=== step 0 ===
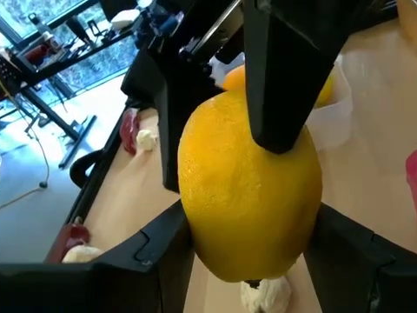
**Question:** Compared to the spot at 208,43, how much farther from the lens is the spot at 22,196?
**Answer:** 2.627 m

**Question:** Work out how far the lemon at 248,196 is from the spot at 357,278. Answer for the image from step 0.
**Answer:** 0.033 m

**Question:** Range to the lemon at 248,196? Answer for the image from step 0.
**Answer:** 0.078 m

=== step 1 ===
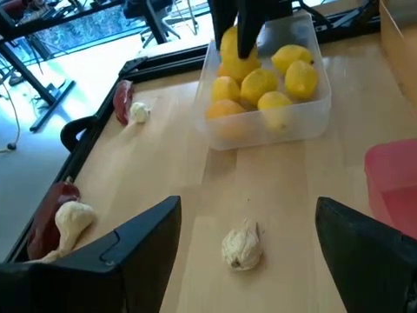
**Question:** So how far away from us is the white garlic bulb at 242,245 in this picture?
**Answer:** 0.271 m

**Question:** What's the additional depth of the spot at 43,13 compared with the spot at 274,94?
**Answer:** 1.561 m

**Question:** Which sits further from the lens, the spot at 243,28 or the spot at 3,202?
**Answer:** the spot at 3,202

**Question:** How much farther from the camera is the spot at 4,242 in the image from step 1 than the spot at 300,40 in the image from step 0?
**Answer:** 1.717 m

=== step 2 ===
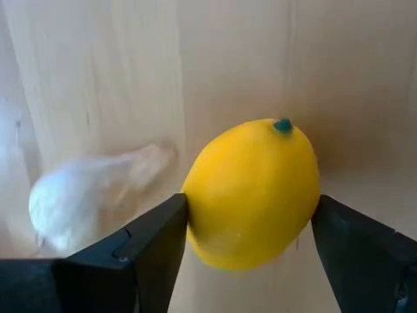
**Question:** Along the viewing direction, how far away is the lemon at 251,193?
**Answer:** 0.090 m

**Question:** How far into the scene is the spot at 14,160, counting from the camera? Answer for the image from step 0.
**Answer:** 3.544 m

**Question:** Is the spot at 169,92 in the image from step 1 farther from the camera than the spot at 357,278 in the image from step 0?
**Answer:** yep

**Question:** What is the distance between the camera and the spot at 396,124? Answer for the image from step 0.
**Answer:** 0.306 m

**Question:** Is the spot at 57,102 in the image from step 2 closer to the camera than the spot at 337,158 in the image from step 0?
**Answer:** yep

